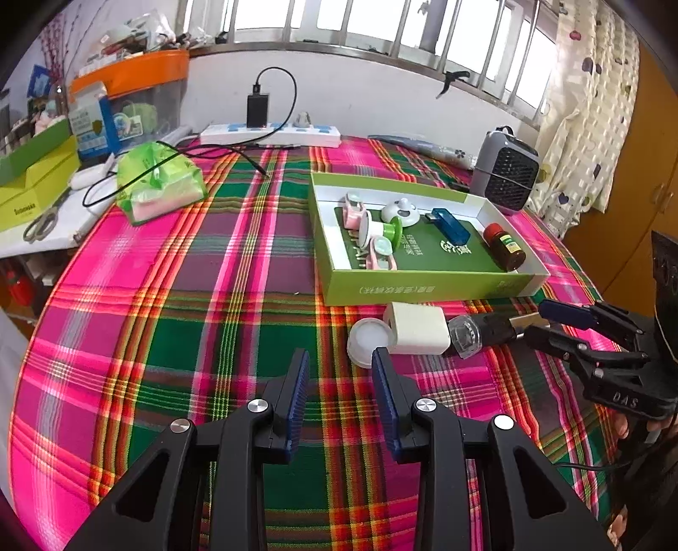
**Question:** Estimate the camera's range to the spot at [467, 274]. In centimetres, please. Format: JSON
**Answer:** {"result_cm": 17.9}

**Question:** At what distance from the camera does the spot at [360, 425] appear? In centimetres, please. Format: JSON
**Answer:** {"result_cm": 13.0}

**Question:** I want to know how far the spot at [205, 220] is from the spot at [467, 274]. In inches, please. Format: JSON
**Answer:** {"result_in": 9.4}

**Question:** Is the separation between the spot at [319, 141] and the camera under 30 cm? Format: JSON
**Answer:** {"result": false}

